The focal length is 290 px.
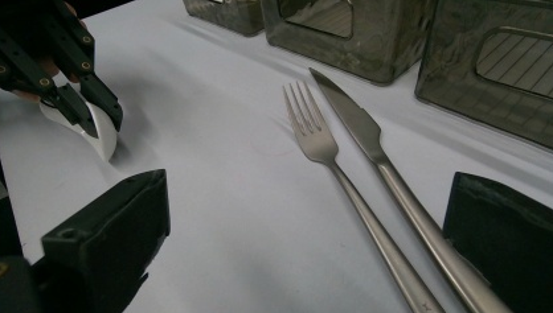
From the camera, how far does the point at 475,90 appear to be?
178 mm

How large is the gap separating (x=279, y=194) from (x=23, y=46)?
0.698 feet

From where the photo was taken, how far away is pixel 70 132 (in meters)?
0.26

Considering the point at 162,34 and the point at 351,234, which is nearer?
the point at 351,234

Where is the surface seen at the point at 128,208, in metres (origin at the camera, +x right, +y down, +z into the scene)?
(-0.032, 0.011, 0.063)

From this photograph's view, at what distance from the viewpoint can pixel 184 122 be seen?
0.24 meters

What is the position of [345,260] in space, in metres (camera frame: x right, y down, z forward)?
(0.034, 0.051, 0.140)

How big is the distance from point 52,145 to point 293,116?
0.21 m

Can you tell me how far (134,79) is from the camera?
0.31 meters

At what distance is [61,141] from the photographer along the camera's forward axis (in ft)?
0.83

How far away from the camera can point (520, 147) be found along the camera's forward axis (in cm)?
16.5

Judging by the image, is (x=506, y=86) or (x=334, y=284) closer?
(x=334, y=284)

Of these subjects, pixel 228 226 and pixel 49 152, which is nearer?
pixel 228 226

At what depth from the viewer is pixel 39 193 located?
0.21 metres

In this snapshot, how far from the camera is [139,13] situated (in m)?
0.45

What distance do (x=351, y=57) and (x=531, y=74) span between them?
13.0 cm

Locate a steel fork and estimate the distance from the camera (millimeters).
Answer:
[314, 140], 198 millimeters

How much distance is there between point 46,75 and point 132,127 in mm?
70
